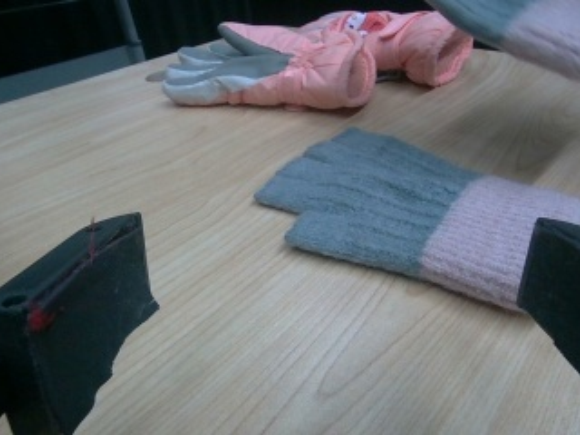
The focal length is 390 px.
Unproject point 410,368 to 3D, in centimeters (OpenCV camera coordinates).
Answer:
(4.3, 5.4, 14.0)

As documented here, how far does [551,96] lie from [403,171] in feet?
0.64

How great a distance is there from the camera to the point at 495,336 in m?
0.15

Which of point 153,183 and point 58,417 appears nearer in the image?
point 58,417

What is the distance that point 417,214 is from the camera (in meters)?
0.19

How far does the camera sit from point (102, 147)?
31.6 cm

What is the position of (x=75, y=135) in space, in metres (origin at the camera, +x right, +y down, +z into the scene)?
(-0.185, -0.071, 0.342)

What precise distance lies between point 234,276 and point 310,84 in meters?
0.19

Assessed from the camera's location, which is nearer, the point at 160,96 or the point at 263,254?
the point at 263,254

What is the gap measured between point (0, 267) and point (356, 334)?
0.605ft

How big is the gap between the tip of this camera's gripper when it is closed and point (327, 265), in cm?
7.4

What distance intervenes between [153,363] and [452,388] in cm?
10.9

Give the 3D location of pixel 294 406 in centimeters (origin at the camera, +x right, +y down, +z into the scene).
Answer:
(0.2, 6.4, 13.2)

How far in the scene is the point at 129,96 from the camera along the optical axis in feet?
1.35

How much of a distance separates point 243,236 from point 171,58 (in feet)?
1.33

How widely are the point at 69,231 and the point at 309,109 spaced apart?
8.19 inches

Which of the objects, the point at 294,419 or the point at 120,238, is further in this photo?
the point at 294,419

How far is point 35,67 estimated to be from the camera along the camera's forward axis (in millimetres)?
1590

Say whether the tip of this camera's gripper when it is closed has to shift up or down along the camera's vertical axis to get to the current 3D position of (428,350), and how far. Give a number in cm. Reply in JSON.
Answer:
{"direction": "down", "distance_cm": 4.2}

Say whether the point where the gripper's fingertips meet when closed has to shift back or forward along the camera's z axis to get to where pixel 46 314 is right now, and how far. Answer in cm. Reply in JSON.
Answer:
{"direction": "back", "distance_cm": 5.4}

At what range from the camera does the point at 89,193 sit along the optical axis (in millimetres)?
260

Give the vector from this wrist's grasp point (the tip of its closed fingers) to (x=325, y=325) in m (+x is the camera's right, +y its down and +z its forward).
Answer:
(0.003, 0.036, 0.045)

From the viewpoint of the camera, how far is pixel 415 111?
0.32 m

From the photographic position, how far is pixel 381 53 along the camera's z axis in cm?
35.7

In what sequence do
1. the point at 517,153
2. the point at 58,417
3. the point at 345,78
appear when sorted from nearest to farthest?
the point at 58,417, the point at 517,153, the point at 345,78

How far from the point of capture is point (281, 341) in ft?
0.51

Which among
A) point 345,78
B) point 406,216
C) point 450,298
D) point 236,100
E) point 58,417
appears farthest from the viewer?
point 236,100
